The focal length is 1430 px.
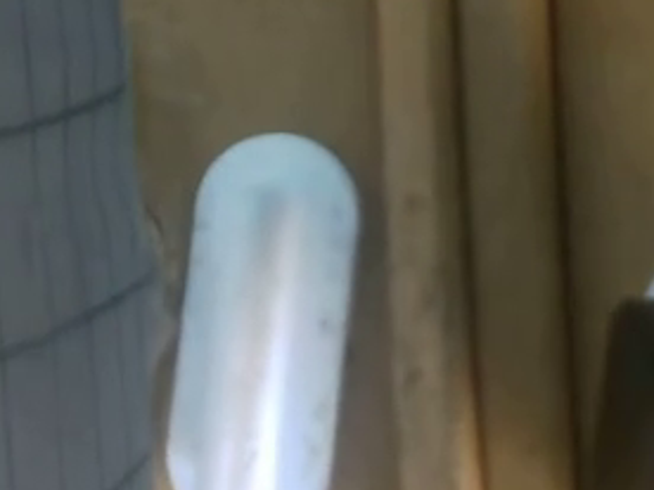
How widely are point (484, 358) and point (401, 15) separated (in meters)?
0.03

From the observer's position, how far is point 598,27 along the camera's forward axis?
0.13 metres

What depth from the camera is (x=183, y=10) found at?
139 mm

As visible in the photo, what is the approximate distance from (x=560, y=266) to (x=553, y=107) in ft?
0.05

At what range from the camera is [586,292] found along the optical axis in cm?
13.3

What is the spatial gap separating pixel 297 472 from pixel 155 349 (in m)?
0.02

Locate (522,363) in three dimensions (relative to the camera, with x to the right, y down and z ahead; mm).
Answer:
(17, 11, 133)

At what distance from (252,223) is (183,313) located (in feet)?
0.04

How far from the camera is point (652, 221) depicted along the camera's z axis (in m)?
0.13

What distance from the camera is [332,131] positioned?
135 mm

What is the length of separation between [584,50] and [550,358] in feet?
0.09

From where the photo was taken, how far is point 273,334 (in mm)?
136

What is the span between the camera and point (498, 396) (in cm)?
13.4

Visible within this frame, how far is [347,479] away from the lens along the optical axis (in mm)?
140

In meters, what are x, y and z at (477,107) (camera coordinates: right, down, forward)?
(0.014, -0.012, 0.131)

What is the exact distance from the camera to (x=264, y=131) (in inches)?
5.41

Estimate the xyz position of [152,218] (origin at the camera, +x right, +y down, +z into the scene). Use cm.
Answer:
(-1.7, -0.3, 14.1)
